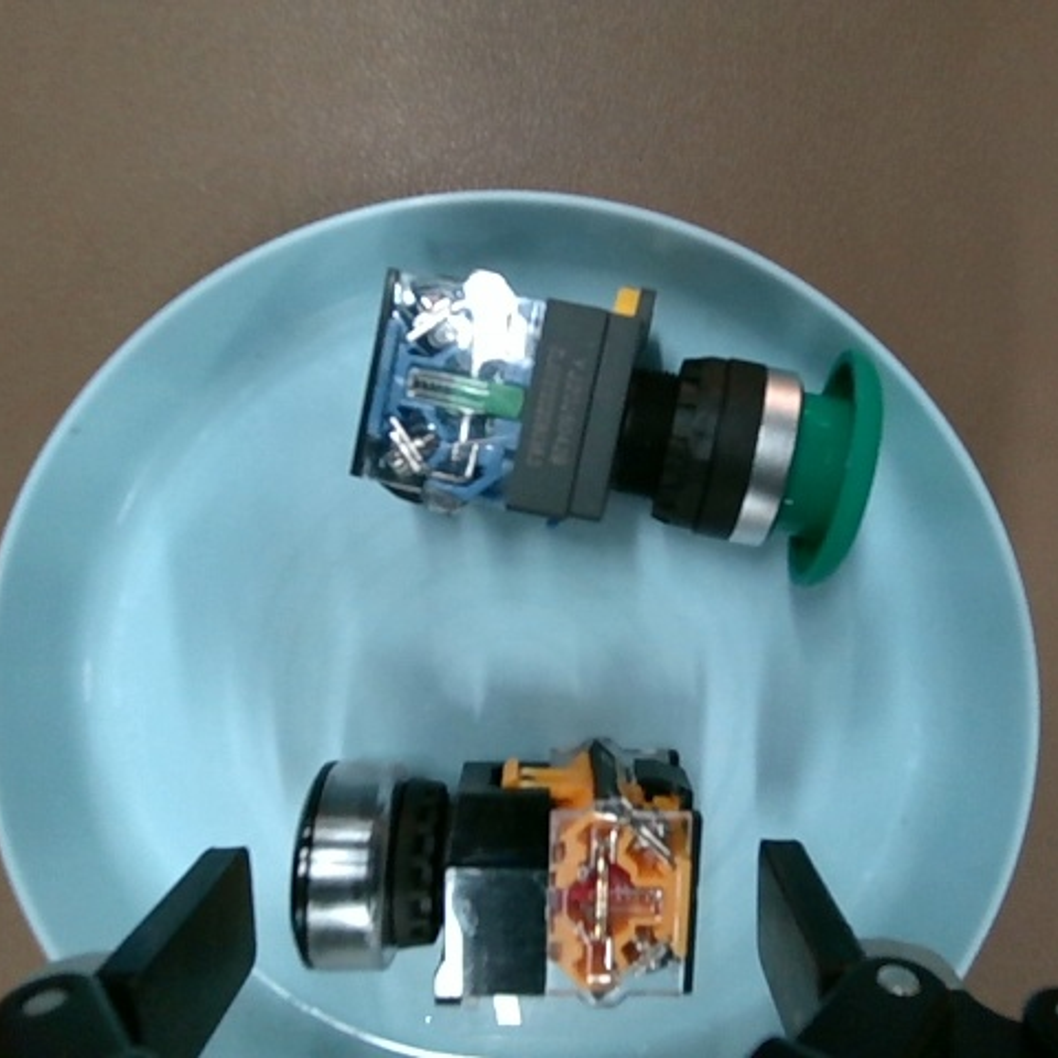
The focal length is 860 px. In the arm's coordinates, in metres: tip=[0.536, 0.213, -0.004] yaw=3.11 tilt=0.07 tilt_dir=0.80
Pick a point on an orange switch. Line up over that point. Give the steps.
Orange switch: pixel (514, 893)
Going straight down, the gripper lands at: (510, 861)
Offset right in the image ≈ 0.004 m
Offset up in the image ≈ 0.008 m (measured parallel to the ground, though from here the point appears below the landing spot)
Image right, in the arm's axes = (cos(yaw), sin(yaw)) = (cos(3.11), sin(3.11)) = (-1.000, 0.032)
Image up, in the arm's axes = (-sin(yaw), cos(yaw)) = (-0.032, -1.000)
Move = offset right × image right + offset up × image up = 0.004 × (-1.000, 0.032) + 0.008 × (-0.032, -1.000) = (-0.004, -0.008) m
New position = tip + move = (0.536, 0.213) + (-0.004, -0.008) = (0.532, 0.205) m
Length of the move = √((-0.004)² + (-0.008)²) = 0.009 m
Lined up before the move (within 0.02 m)? 0.009 < 0.02, so yes
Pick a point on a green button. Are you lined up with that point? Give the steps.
Green button: pixel (602, 422)
Going straight down, the gripper lands at: (510, 861)
Offset right in the image ≈ 0.019 m
Offset up in the image ≈ 0.084 m
Image right, in the arm's axes = (cos(yaw), sin(yaw)) = (cos(3.11), sin(3.11)) = (-1.000, 0.032)
Image up, in the arm's axes = (-sin(yaw), cos(yaw)) = (-0.032, -1.000)
Move = offset right × image right + offset up × image up = 0.019 × (-1.000, 0.032) + 0.084 × (-0.032, -1.000) = (-0.022, -0.083) m
New position = tip + move = (0.536, 0.213) + (-0.022, -0.083) = (0.514, 0.130) m
Length of the move = √((-0.022)² + (-0.083)²) = 0.086 m
Lined up (within 0.02 m)? 0.086 ≥ 0.02, so no
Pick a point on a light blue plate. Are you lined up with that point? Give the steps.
Light blue plate: pixel (142, 662)
Going straight down, the gripper lands at: (510, 861)
Offset right in the image ≈ -0.071 m
Offset up in the image ≈ 0.040 m
Image right, in the arm's axes = (cos(yaw), sin(yaw)) = (cos(3.11), sin(3.11)) = (-1.000, 0.032)
Image up, in the arm's axes = (-sin(yaw), cos(yaw)) = (-0.032, -1.000)
Move = offset right × image right + offset up × image up = -0.071 × (-1.000, 0.032) + 0.040 × (-0.032, -1.000) = (0.070, -0.042) m
New position = tip + move = (0.536, 0.213) + (0.070, -0.042) = (0.606, 0.171) m
Length of the move = √(0.070² + (-0.042)²) = 0.082 m
Lined up (within 0.02 m)? 0.082 ≥ 0.02, so no
